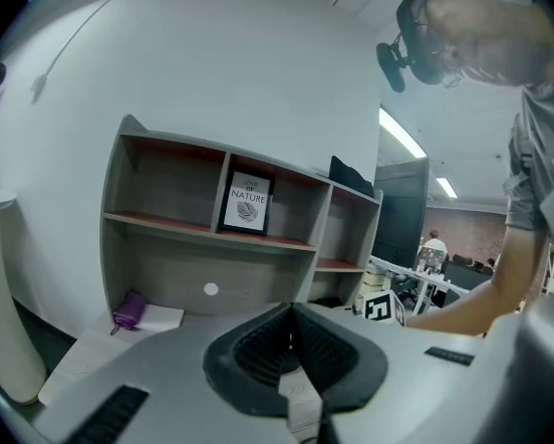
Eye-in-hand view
What depth does the camera see the spot at (184, 202) at? A rough figure will do. Answer: 443 millimetres
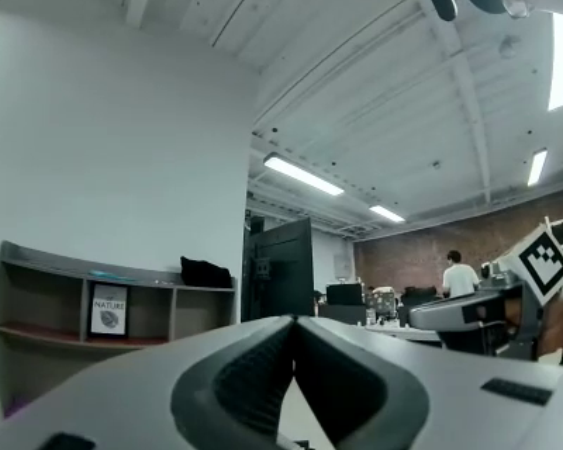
What depth does the camera see the spot at (303, 331) at? A rough figure will do. Answer: 101 millimetres
